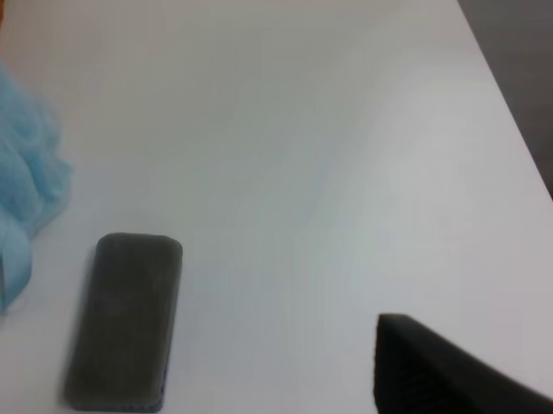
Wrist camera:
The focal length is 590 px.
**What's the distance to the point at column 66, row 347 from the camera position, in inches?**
15.5 inches

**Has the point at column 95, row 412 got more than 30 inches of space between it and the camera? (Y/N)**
N

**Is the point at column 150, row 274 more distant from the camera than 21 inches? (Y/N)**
N

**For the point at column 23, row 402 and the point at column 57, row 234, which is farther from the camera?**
The point at column 57, row 234

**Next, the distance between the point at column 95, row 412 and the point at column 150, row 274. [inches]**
3.8 inches

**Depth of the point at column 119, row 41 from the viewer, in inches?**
23.3 inches

